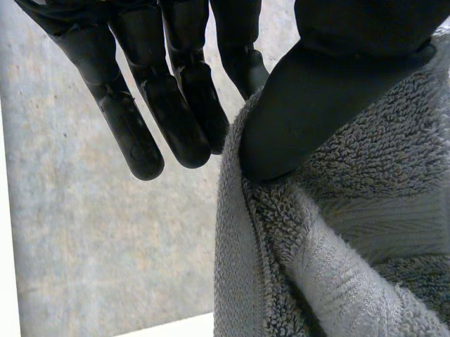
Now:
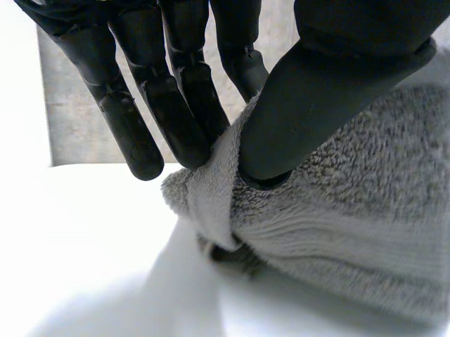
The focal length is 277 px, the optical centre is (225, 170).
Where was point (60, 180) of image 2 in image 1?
out of view
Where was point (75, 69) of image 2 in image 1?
[50, 251]
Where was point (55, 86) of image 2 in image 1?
[29, 272]
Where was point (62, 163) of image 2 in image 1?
out of view
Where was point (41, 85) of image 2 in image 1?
[13, 276]
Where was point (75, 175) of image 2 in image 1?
out of view
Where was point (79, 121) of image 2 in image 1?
[55, 303]
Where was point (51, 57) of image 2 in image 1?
[25, 245]
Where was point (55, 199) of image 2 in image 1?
out of view
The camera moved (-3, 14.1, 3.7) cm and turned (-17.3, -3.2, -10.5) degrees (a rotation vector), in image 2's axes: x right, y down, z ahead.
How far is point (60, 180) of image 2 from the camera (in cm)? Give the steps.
In image 1: out of view, so can't triangulate
Depth ~ 51.4 cm
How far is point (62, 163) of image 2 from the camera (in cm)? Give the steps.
In image 1: out of view, so can't triangulate
Depth ~ 63.7 cm
